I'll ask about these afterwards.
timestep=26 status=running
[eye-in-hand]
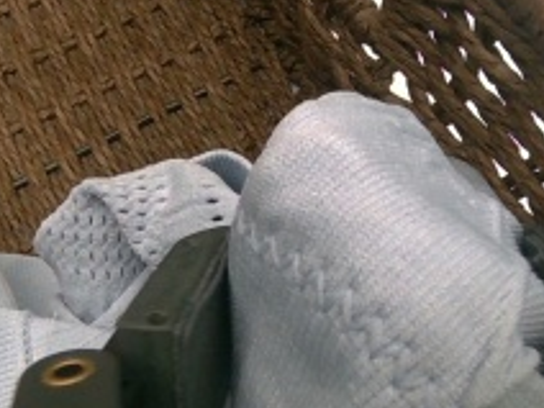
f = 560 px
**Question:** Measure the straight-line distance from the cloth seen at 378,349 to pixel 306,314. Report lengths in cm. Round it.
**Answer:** 1 centimeter.

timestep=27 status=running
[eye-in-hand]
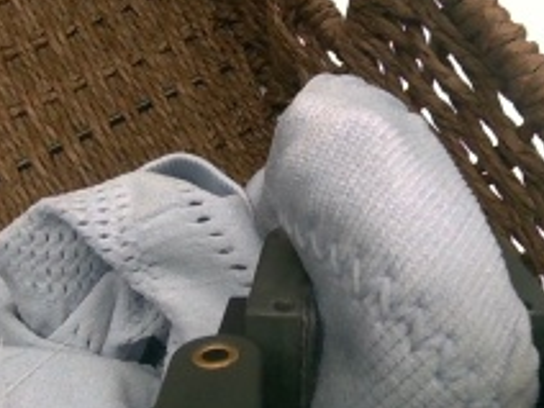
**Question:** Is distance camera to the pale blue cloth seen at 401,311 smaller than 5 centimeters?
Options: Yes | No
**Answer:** No

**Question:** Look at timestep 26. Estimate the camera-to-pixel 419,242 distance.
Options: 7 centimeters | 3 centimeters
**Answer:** 7 centimeters

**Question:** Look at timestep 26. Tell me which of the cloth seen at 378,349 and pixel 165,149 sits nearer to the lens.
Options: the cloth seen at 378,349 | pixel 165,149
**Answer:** the cloth seen at 378,349

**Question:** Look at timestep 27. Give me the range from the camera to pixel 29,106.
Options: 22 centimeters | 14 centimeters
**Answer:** 22 centimeters

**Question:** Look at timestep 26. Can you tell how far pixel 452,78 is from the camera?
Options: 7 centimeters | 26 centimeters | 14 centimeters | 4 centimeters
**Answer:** 14 centimeters

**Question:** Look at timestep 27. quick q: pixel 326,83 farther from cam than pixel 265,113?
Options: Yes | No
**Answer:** No

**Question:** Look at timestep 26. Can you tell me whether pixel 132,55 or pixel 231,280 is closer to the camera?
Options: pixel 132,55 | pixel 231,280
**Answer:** pixel 231,280

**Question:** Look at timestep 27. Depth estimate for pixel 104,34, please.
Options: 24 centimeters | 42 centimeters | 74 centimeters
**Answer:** 24 centimeters

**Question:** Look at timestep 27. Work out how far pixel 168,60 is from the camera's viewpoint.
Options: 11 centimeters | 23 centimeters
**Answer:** 23 centimeters

